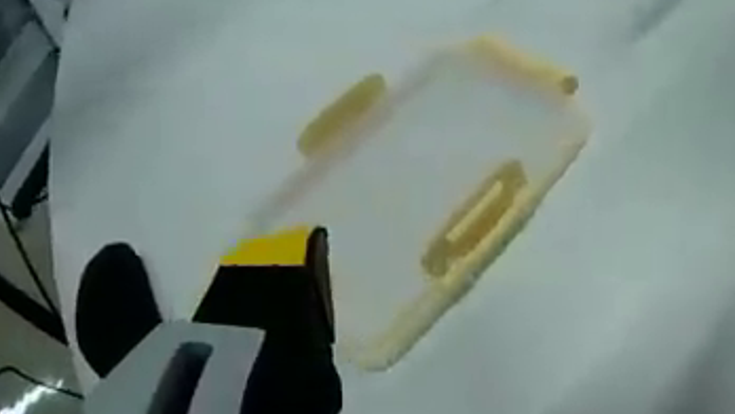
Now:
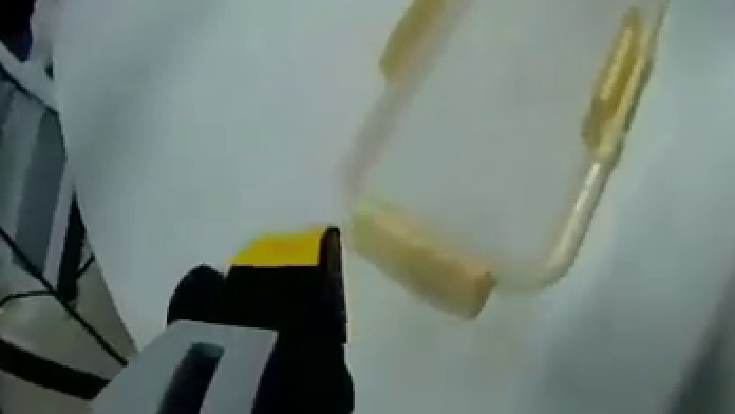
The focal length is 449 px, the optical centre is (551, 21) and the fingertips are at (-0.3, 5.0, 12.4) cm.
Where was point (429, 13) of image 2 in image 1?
[349, 114]
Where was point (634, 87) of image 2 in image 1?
[503, 231]
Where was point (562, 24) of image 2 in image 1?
[468, 154]
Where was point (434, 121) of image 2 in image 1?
[329, 206]
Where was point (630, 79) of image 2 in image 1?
[496, 224]
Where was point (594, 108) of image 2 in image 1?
[438, 245]
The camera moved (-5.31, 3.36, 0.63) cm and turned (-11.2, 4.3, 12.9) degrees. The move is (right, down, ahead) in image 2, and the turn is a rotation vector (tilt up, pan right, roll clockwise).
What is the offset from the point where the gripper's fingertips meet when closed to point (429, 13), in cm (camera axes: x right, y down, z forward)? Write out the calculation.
In image 1: (349, 114)
Lens distortion: too large to triangulate
Depth ≈ 21.2 cm
Right of the camera = (x - centre x) · depth / focal length = (429 - 551) · 21.2 / 449 = -5.8 cm
Down from the camera = (y - centre y) · depth / focal length = (13 - 21) · 21.2 / 449 = -0.4 cm
From the fingertips = (right, down, depth) - fingertips = (-5.8, -0.4, 21.2) - (-0.3, 5.0, 12.4) = (-5.5, -5.4, 8.8) cm
Would closing now pinch that exact spot? no
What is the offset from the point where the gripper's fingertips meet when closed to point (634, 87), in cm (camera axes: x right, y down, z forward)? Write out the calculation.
In image 1: (503, 231)
Lens distortion: large, but it mostly cancels out here
With the camera's turn undone = (503, 231) rotated by (11.2, -4.3, -12.9) degrees = (509, 142)
Parallax in x = 509 - 634 = -125 px
Pixels from centre = 509 - 551 = -42 px
Depth = (focal length · move right - pixels from centre · move ahead) / parallax = (449 · (-5.31) - (-42) · 0.63) / (-125) = (-2384.19 - (-26.46)) / (-125) = -2357.73 / (-125) = 18.9 cm
Right of the camera = (x - centre x) · depth / focal length = (634 - 551) · 18.9 / 449 = 3.5 cm
Down from the camera = (y - centre y) · depth / focal length = (87 - 21) · 18.9 / 449 = 2.8 cm
From the fingertips = (right, down, depth) - fingertips = (3.5, 2.8, 18.9) - (-0.3, 5.0, 12.4) = (3.8, -2.2, 6.5) cm
Would closing now pinch that exact spot? no
